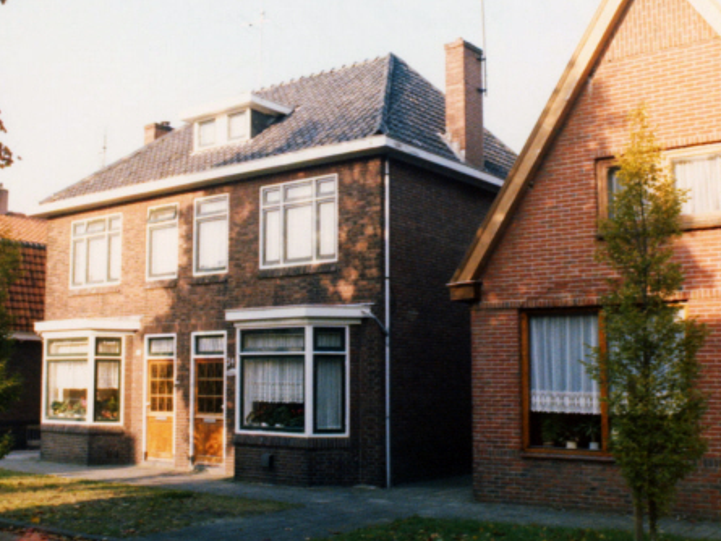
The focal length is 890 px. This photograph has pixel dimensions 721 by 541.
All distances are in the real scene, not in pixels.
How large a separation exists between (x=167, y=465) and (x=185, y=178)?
6535mm

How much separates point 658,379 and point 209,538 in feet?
19.3

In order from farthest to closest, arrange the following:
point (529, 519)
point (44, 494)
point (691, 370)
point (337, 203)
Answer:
point (337, 203) → point (44, 494) → point (529, 519) → point (691, 370)

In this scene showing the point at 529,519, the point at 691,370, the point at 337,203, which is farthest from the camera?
the point at 337,203

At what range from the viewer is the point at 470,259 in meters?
14.5

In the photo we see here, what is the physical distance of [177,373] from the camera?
19889mm

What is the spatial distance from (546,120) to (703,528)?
20.5 feet

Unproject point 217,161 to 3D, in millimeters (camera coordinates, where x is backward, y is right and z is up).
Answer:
(-20225, -3270, 2509)

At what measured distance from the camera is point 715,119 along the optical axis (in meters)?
12.9

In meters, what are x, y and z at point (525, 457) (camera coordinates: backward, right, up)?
(-13.94, 2.55, -2.90)

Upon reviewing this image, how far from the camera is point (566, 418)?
13837 mm

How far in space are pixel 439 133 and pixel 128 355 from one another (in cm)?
892

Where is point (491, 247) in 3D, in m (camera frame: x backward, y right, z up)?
(-14.37, 2.09, 0.38)

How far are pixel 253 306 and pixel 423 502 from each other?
621 centimetres

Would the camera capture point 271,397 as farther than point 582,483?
Yes

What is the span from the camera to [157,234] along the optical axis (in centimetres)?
2105

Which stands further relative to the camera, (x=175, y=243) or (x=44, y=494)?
(x=175, y=243)

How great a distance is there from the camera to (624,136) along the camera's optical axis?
13.5m

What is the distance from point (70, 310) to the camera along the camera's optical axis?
2270cm

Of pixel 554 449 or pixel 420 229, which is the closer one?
pixel 554 449

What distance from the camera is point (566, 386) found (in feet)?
45.4

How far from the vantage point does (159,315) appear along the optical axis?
2046cm

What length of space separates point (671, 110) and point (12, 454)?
59.6ft
